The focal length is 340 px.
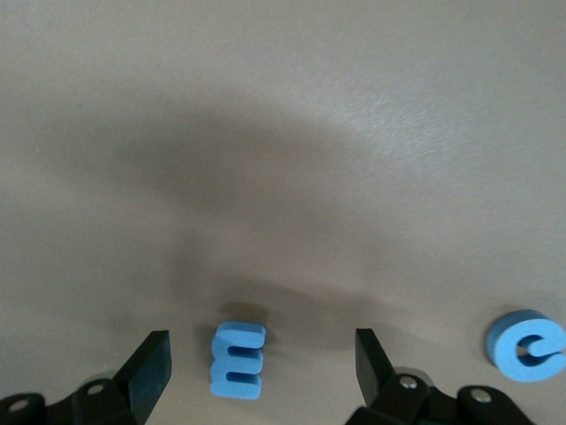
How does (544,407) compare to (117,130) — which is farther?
(544,407)

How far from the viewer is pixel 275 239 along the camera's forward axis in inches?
5.91

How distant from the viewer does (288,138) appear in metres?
0.14

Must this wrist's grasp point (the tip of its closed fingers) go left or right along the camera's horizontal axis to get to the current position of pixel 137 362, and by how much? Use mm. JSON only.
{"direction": "left", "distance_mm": 43}

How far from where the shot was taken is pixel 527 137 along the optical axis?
0.14 metres

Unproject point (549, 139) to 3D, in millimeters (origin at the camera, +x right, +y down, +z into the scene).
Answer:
(107, -30, 137)

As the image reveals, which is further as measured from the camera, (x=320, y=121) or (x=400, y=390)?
(x=320, y=121)

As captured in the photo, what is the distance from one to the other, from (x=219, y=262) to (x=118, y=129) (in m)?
0.07

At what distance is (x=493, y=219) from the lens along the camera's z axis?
0.475 ft

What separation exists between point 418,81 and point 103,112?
12.8cm

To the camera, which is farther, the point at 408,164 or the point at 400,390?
the point at 408,164

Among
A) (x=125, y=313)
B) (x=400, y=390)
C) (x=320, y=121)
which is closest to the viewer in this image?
(x=400, y=390)

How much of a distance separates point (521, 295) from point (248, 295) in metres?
0.12

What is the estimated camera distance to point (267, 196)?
0.480 feet

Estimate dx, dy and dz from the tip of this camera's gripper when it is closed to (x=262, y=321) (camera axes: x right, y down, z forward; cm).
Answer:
(0.0, -1.0, -0.5)

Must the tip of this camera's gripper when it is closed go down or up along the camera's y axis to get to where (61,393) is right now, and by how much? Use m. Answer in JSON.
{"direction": "down", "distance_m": 0.030}

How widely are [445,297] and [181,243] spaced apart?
0.395ft

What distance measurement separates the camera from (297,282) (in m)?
0.15

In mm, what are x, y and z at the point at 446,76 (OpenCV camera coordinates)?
(63, -54, 134)

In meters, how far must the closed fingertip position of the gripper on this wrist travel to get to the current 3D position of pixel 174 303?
0.04

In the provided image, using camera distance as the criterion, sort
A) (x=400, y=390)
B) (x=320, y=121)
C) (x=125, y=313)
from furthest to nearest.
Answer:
(x=125, y=313), (x=320, y=121), (x=400, y=390)

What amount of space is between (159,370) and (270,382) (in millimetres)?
55

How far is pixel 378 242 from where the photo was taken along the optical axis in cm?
14.9

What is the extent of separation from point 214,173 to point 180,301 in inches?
2.43

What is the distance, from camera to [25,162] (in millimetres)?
145

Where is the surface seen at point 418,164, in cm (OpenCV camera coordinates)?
(5.5, -2.1, 14.1)

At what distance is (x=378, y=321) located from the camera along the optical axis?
0.16 meters
